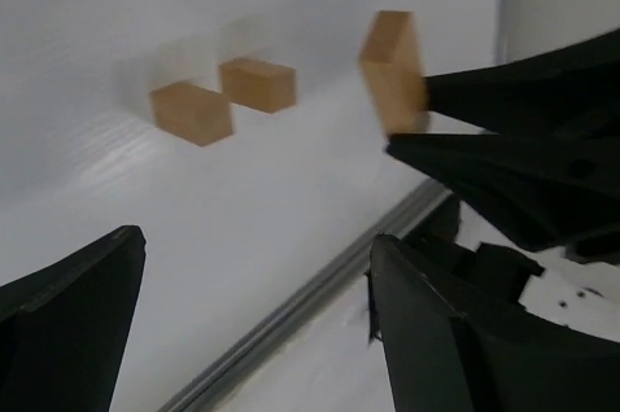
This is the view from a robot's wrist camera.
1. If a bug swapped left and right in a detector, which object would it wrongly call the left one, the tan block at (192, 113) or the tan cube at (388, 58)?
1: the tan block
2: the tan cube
2
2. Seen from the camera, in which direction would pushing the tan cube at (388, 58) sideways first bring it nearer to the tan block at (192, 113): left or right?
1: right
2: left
2
